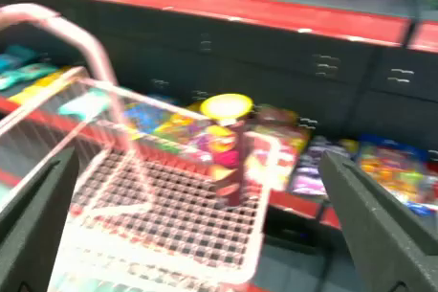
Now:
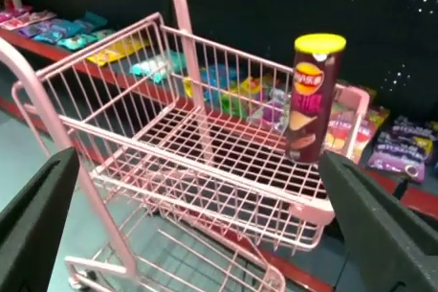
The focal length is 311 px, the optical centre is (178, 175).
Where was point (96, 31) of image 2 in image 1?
[23, 66]
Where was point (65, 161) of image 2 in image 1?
on the gripper
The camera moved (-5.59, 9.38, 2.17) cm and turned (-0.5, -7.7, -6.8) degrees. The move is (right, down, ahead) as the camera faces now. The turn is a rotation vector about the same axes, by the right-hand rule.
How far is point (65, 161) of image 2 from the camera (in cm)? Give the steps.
In image 1: it moves with the camera, so can't triangulate
Depth ≈ 11.7 cm
